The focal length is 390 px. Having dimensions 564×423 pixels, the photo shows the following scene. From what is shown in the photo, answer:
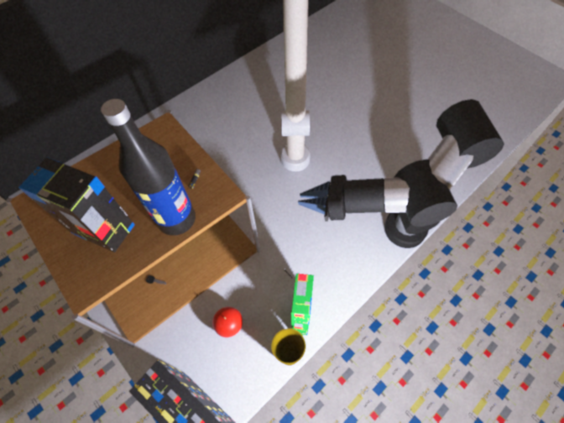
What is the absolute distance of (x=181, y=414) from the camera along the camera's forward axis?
0.661 m

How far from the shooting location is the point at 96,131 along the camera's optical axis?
1182 millimetres

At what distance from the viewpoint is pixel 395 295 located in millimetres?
1737

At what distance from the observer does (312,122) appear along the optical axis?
1233 millimetres

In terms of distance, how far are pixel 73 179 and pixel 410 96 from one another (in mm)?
1061

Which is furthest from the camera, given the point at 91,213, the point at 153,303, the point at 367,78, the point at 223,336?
the point at 367,78

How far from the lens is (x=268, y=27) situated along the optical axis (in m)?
1.384

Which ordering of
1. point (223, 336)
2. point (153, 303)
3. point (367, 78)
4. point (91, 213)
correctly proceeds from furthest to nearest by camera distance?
point (367, 78) → point (153, 303) → point (223, 336) → point (91, 213)

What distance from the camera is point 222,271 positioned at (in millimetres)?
985

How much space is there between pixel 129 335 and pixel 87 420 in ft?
2.985

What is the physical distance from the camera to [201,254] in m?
1.009

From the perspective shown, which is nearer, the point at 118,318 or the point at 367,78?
the point at 118,318

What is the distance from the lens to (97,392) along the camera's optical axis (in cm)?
158.6

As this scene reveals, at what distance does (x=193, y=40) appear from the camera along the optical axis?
3.944 feet

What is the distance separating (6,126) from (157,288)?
55.4cm

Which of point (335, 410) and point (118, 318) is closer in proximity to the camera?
point (118, 318)

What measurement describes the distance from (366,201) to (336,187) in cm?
6.4

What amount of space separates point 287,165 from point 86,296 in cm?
63.0

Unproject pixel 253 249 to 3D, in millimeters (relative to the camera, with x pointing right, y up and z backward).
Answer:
(-72, -100, -1011)

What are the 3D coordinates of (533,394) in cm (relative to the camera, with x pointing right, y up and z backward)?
(101.6, -74.1, -152.3)

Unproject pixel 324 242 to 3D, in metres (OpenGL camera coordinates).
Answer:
(0.114, -0.084, -1.028)

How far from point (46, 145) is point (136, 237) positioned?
566mm

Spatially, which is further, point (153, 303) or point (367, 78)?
point (367, 78)
